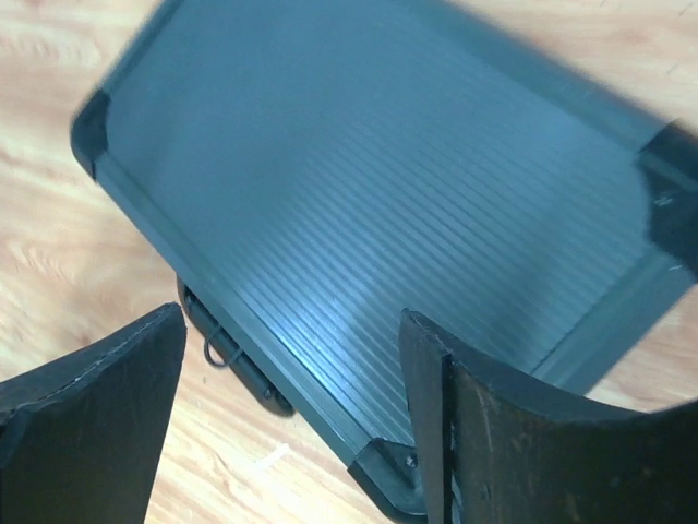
**Question:** what's the gap in depth from the spot at pixel x=37, y=397 to the spot at pixel x=58, y=126
I need it in centimeters. Leave out the unit.
**Answer:** 37.9

**Question:** Which is nearer to the camera, would you say: the spot at pixel x=73, y=42 or the spot at pixel x=519, y=452?
**Answer:** spot at pixel x=519, y=452

**Question:** In the actual world, the spot at pixel x=519, y=452 is how far from the spot at pixel x=473, y=39? I need it in centimeters. Leave out the unit.
**Answer:** 21.4

**Question:** how far between the spot at pixel x=73, y=42 and the spot at pixel x=58, y=126
I need it in centimeters. Leave out the unit.
**Answer:** 9.0

**Question:** How long would a straight line from the spot at pixel x=14, y=472 to the spot at pixel x=404, y=254 be? I need it in centimeters. Leave out the unit.
**Answer:** 18.4

